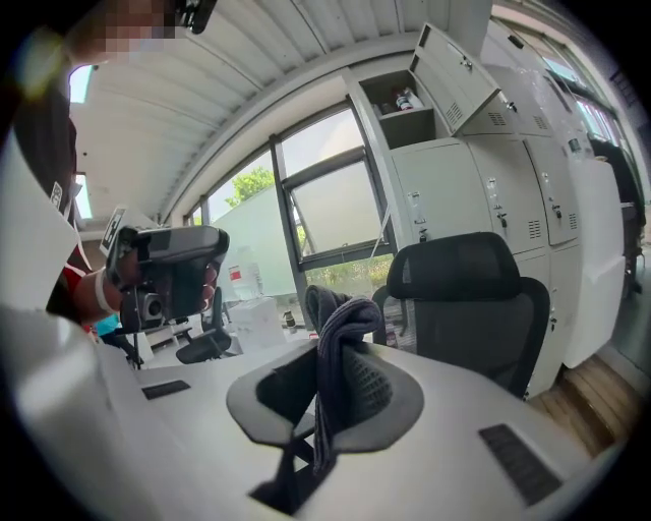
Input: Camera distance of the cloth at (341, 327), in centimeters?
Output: The depth is 9.3 centimeters.
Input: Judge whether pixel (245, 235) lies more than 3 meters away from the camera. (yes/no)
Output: No.
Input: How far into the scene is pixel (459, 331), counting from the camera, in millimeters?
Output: Around 342 millimeters.
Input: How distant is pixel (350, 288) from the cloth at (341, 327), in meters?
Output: Straight line: 1.421 meters.
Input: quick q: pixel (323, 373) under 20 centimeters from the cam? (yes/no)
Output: Yes.
